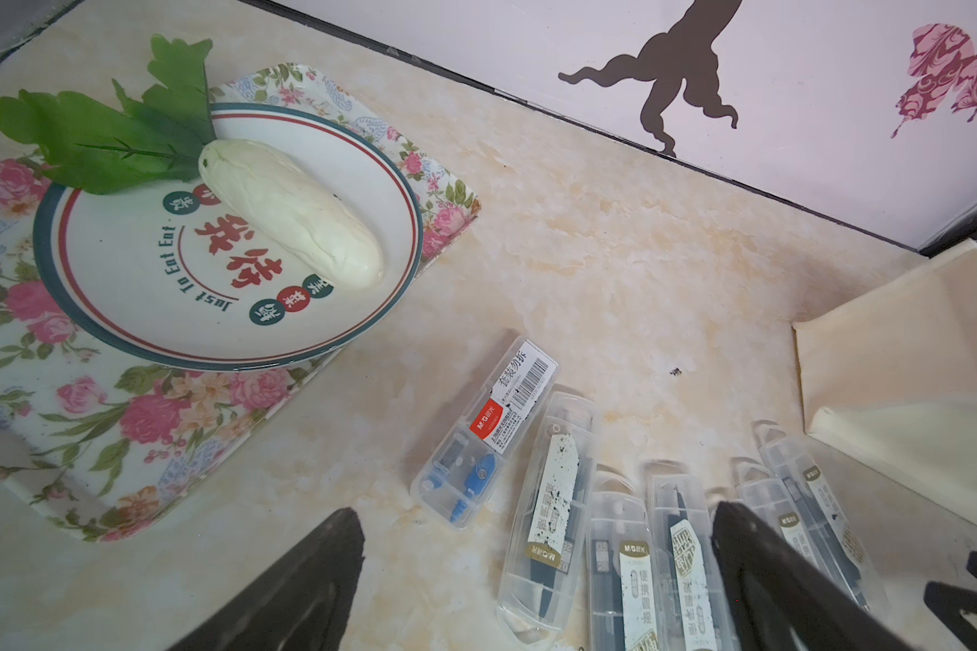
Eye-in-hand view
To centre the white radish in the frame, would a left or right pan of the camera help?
left
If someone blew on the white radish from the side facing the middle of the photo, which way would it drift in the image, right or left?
left
